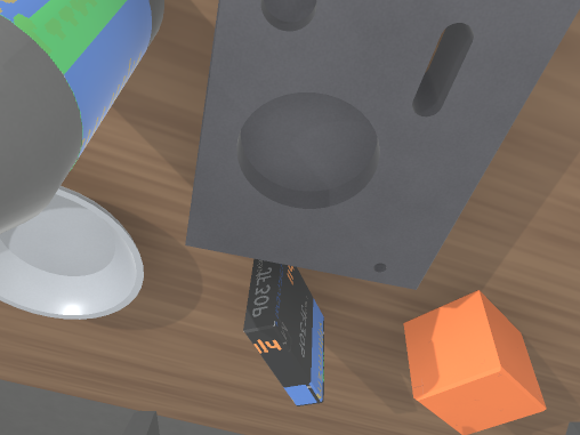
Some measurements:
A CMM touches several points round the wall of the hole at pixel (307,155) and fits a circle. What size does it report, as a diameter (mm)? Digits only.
44
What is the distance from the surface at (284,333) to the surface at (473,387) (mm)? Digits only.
82
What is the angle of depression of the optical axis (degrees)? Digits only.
47
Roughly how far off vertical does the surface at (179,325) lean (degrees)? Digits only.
90
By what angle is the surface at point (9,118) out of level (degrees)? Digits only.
65
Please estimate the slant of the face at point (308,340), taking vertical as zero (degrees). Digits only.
0
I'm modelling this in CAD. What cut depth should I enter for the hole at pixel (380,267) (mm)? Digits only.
4
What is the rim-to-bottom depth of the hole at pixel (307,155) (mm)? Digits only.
9
